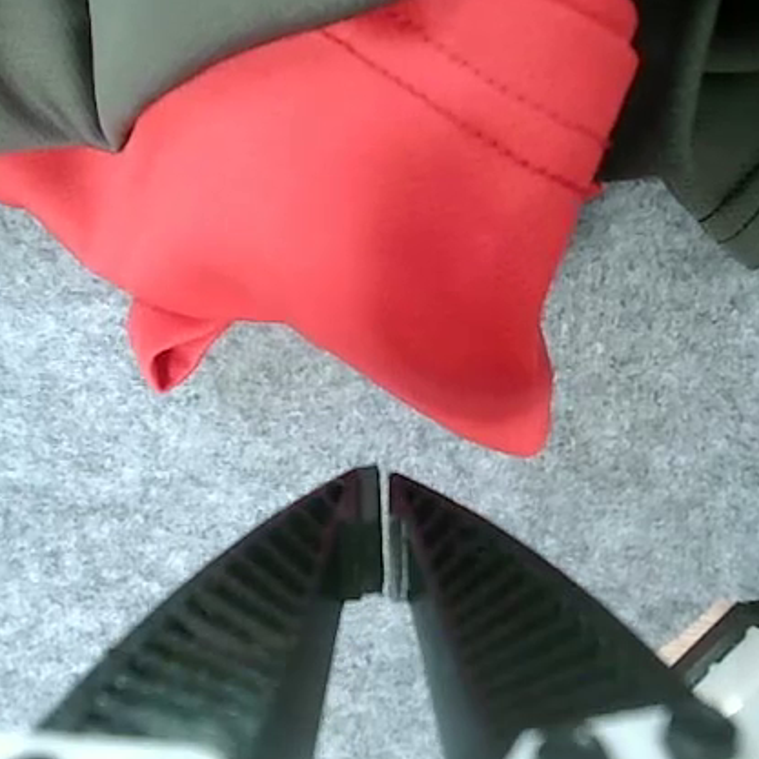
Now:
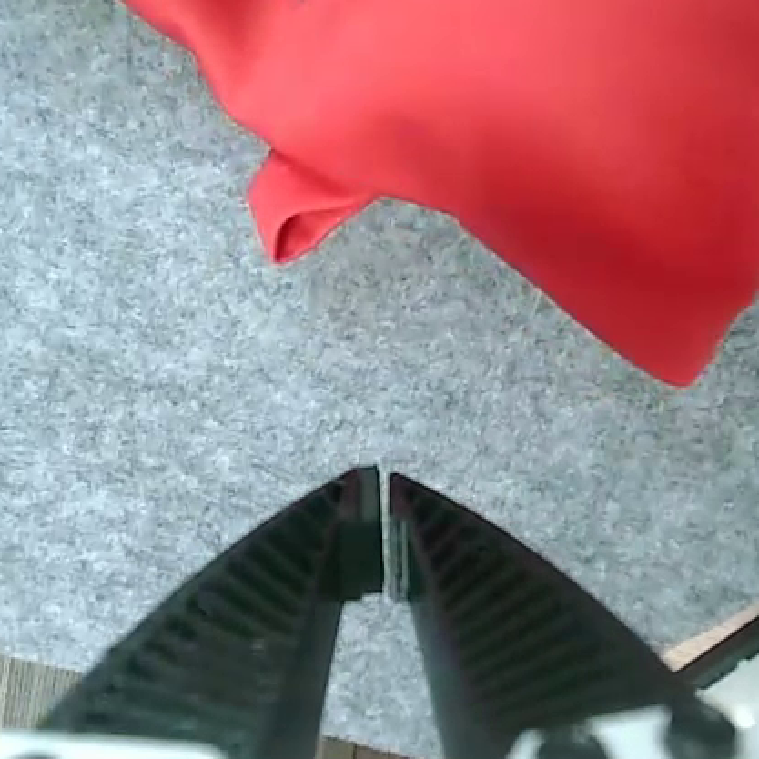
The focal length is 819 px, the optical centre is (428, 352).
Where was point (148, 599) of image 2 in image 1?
hidden
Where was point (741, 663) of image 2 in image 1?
[712, 667]
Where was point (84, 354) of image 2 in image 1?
[29, 490]
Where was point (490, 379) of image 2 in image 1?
[404, 446]
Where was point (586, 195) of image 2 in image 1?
[372, 319]
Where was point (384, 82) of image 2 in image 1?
[183, 241]
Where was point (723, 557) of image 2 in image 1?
[666, 573]
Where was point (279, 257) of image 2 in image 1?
[164, 386]
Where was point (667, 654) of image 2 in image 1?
hidden
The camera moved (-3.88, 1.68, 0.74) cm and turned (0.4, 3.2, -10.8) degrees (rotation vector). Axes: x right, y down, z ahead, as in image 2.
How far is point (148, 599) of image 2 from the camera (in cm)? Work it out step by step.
Match in image 1: hidden, so can't triangulate
Estimated depth ≈ 23.7 cm
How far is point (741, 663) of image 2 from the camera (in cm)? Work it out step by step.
Match in image 1: (712, 667)
Lens distortion: small
Corrected for the turn = (712, 667) rotated by (-0.4, -3.2, 10.8) degrees = (599, 711)
Shift in x = 599 - 741 = -142 px
Pixels from centre = 599 - 428 = 171 px
Depth = (focal length · move right - pixels from centre · move ahead) / shift = (819 · (-3.88) - 171 · 0.74) / (-142) = (-3177.72 - 126.54) / (-142) = -3304.26 / (-142) = 23.3 cm
